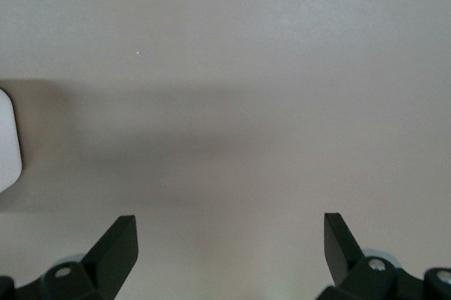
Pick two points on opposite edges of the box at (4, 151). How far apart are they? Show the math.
True size ≈ 17.0 cm
Edge pixels: (4, 92), (4, 189)
Size in pixels = 189 - 92 = 97 px
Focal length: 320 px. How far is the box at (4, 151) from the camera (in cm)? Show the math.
Distance = focal length × true size / size in pixels = 320 × 17.0 / 97 = 56.1 cm
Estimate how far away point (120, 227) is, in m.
0.138
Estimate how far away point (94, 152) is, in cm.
59.1
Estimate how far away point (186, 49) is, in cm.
55.1
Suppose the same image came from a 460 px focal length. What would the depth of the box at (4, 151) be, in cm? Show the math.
Distance = focal length × true size / size in pixels = 460 × 17.0 / 97 = 80.6 cm
